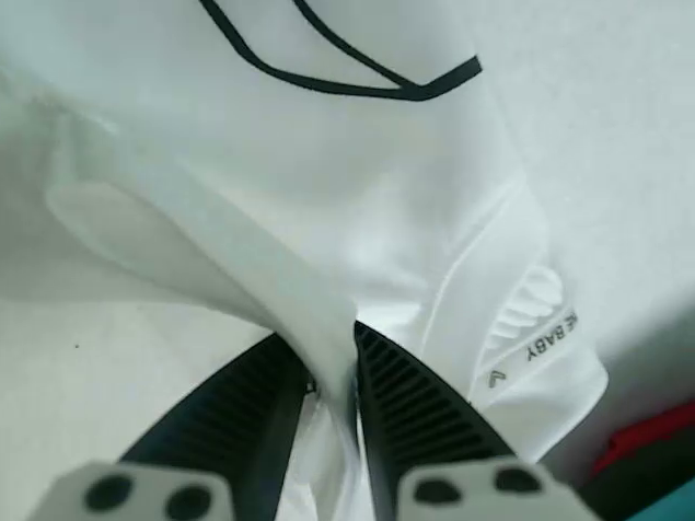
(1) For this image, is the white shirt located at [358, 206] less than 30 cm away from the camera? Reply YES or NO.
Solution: YES
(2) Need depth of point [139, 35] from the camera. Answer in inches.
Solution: roughly 5.3 in
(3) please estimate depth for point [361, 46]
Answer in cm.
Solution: roughly 14.1 cm
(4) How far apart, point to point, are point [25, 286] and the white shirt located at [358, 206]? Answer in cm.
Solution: roughly 10.0 cm
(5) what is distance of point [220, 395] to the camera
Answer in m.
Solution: roughly 0.100 m
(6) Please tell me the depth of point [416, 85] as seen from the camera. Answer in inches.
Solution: roughly 5.7 in
